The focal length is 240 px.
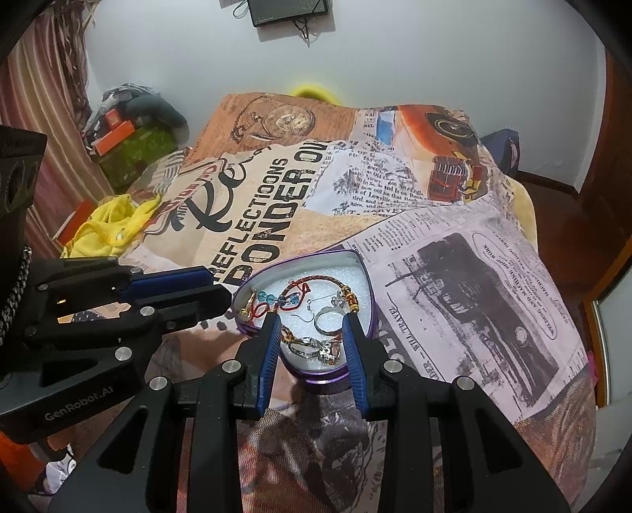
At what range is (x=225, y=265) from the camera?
24.4 cm

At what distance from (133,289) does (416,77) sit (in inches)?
56.55

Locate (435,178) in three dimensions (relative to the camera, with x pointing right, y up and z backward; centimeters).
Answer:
(18.6, 12.0, -30.7)

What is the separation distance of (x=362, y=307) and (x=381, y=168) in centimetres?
23.5

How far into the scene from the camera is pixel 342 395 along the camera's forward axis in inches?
5.33

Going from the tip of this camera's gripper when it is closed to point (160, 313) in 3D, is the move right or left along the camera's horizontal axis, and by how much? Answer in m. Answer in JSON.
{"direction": "left", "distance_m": 0.067}

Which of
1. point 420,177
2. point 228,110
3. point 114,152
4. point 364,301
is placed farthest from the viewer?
point 114,152

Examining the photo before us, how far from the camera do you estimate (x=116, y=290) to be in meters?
0.102

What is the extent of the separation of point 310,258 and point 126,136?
1585 mm

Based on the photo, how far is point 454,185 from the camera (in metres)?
0.303

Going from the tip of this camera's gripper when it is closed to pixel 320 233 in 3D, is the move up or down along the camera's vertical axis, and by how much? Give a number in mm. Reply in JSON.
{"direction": "up", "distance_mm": 65}

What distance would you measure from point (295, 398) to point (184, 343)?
10.4cm

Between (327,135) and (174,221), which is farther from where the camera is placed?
(327,135)

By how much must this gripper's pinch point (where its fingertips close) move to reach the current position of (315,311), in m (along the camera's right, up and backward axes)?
(0.004, 0.003, -0.034)

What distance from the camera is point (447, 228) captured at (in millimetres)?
219

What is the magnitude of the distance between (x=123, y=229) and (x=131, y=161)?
3.539ft

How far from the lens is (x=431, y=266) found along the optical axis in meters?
0.193

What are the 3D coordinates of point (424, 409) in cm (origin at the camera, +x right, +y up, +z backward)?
(3.4, -4.3, -5.6)

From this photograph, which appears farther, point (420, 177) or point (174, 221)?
point (420, 177)

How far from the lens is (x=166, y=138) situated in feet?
4.435

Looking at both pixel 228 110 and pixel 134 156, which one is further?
pixel 134 156

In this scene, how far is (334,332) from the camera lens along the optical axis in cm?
14.6

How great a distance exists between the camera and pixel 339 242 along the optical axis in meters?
0.239

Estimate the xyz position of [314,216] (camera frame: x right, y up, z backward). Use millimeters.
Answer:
(7, 49, -261)

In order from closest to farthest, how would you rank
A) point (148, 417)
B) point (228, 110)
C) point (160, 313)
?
point (148, 417) → point (160, 313) → point (228, 110)

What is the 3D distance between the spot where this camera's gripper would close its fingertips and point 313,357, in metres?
0.019

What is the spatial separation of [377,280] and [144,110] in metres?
1.693
